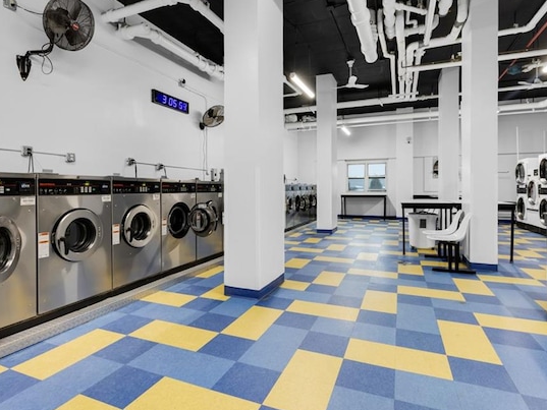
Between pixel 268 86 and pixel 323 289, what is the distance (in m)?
2.50

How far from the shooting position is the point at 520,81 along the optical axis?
912 centimetres

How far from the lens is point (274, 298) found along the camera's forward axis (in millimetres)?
3561

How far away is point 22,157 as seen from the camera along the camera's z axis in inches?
138

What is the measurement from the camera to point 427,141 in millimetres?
12232

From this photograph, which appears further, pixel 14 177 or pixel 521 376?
pixel 14 177

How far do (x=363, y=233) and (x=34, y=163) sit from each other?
24.1ft

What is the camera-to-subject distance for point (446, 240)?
4554mm

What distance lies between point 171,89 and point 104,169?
7.50 ft

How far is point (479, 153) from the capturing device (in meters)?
4.79

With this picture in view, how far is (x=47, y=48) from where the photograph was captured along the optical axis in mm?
3676

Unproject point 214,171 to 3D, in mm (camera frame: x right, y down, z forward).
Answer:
(-1290, -727, 6779)

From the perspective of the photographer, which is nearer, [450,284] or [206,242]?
[450,284]

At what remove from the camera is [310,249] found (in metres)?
6.37

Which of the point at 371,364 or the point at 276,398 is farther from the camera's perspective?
the point at 371,364

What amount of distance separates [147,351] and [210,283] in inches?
69.9

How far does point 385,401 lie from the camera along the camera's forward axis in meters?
1.85

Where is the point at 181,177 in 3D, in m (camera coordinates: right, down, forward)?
(-1.88, -0.56, 6.35)

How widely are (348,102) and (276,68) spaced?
271 inches

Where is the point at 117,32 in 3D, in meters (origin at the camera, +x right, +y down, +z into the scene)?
(-2.37, -2.63, 4.65)

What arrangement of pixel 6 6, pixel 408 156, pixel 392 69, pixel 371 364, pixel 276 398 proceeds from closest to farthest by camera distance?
pixel 276 398
pixel 371 364
pixel 6 6
pixel 392 69
pixel 408 156

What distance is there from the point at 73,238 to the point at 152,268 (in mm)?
1044

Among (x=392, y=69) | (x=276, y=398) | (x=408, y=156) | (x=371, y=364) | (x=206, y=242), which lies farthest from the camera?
(x=408, y=156)
